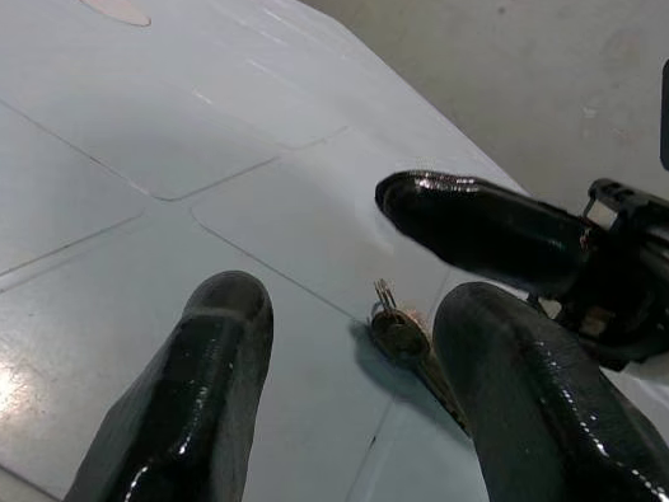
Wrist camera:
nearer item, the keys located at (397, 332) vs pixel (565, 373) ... pixel (565, 373)
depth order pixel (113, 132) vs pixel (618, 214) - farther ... pixel (113, 132)
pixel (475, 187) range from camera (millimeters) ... 179
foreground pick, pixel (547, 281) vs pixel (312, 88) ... pixel (547, 281)
